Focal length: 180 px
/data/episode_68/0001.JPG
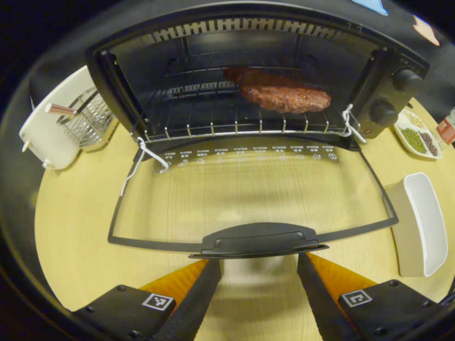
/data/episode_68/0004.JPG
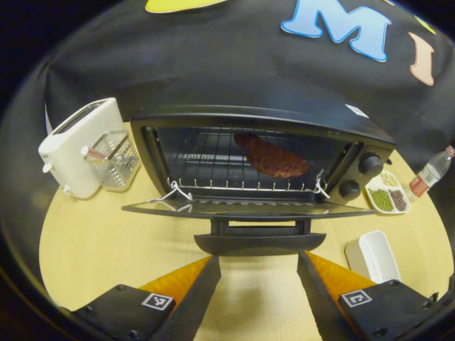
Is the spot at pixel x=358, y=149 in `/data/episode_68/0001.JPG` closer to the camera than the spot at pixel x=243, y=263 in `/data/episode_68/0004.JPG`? Yes
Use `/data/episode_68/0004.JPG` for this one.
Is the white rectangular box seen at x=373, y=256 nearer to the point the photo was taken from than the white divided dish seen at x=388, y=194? Yes
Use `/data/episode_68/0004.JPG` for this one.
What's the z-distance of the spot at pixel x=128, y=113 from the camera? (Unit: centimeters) 57.0 centimetres
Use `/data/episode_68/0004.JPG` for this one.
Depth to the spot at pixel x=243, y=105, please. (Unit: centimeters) 16.8 centimetres
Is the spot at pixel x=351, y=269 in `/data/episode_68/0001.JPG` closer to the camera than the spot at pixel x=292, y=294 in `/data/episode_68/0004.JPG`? Yes
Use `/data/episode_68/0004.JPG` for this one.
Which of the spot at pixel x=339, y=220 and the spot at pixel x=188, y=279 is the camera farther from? The spot at pixel x=339, y=220
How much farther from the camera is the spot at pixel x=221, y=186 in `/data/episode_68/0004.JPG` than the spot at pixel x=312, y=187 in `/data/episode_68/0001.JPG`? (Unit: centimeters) 9.8 centimetres
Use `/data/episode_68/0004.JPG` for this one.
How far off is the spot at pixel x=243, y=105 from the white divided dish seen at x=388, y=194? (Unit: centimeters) 40.1 centimetres
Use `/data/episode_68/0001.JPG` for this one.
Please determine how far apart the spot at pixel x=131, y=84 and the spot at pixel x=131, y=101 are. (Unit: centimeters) 2.3 centimetres
